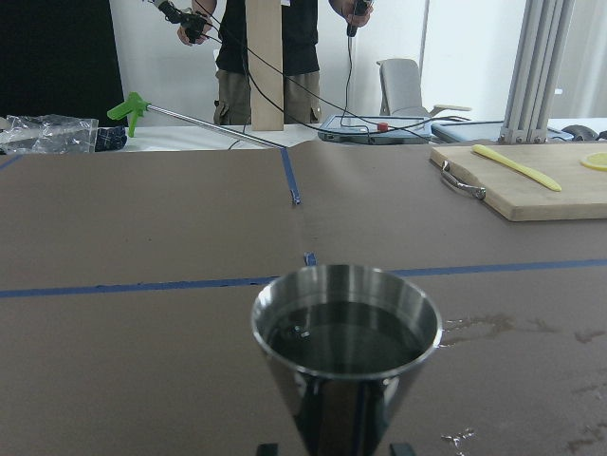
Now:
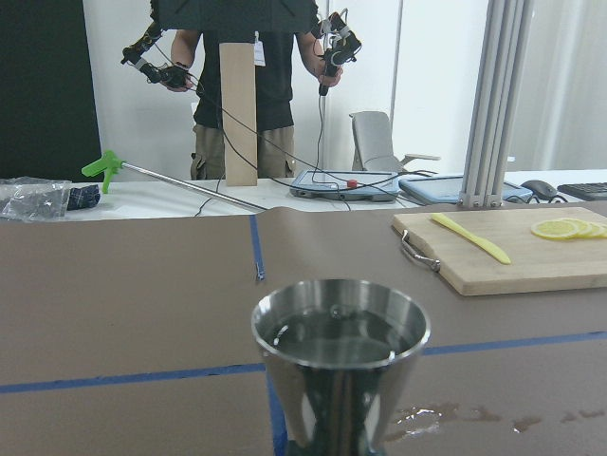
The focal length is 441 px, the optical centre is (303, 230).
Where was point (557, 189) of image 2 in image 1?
[599, 135]
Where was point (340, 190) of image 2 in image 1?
[370, 133]
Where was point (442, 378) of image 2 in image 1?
[494, 293]
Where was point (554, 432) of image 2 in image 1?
out of view
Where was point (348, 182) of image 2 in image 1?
[378, 125]
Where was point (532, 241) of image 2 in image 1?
[583, 172]
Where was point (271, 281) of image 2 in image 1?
[308, 206]
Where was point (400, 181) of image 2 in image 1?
[433, 126]
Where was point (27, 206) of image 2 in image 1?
[56, 144]
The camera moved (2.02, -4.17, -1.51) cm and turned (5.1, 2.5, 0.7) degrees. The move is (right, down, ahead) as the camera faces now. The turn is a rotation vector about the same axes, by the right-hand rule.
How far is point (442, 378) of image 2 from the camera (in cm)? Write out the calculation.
Match in image 1: (494, 293)
Lens distortion: small
Corrected for the turn = (494, 293) rotated by (-5.1, -2.5, -0.7) degrees = (475, 330)
Disparity in y = 330 - 378 = -48 px
Pixels from centre = 330 - 230 = 100 px
Depth = (focal length × move down - pixels from centre × move ahead) / disparity = (441 × (-4.17) - 100 × (-1.51)) / (-48) = (-1838.97 - (-151)) / (-48) = -1687.97 / (-48) = 35.2 cm
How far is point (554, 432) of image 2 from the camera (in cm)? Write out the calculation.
Match in image 1: out of view, so can't triangulate
Estimated depth ≈ 29.7 cm
